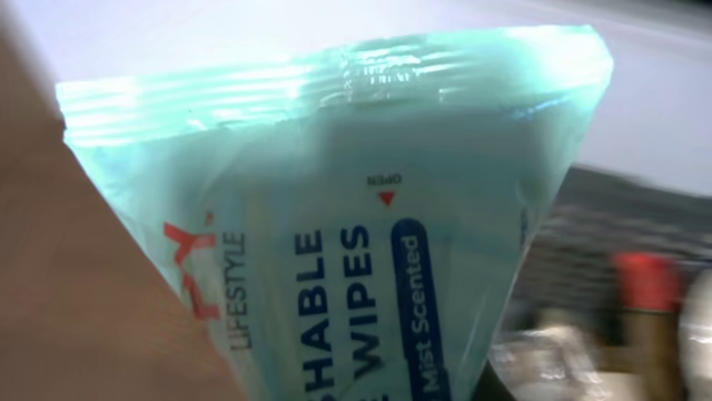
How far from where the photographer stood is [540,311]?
50.8 cm

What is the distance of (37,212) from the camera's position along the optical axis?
21.15 inches

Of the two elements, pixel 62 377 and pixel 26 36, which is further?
pixel 26 36

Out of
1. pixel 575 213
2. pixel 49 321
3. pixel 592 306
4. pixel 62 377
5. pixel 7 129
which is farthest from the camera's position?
pixel 7 129

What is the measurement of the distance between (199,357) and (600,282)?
0.52 m

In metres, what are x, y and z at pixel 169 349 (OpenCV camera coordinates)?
(-0.239, 0.187, 0.452)

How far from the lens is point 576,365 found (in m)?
0.48

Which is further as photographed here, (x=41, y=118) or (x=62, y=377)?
(x=41, y=118)

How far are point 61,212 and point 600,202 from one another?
721 millimetres

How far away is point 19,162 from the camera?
1.896 ft

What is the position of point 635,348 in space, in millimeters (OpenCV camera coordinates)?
(366, 194, 472)

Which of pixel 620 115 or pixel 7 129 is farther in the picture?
pixel 7 129

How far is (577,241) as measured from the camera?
417 millimetres

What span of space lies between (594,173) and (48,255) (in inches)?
27.17

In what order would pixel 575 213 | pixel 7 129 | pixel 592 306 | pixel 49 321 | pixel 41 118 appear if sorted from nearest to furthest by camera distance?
pixel 575 213 < pixel 49 321 < pixel 592 306 < pixel 7 129 < pixel 41 118

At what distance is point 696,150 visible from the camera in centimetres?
45.2

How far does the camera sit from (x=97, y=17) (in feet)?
1.66

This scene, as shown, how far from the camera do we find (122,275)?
49.9 cm

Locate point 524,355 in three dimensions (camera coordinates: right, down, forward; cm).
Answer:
(21.8, 20.4, 47.3)

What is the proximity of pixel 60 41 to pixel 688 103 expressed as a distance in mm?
864

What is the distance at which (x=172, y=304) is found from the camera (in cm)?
48.6

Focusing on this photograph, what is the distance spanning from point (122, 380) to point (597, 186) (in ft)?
1.87

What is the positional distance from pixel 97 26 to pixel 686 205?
76.6 cm
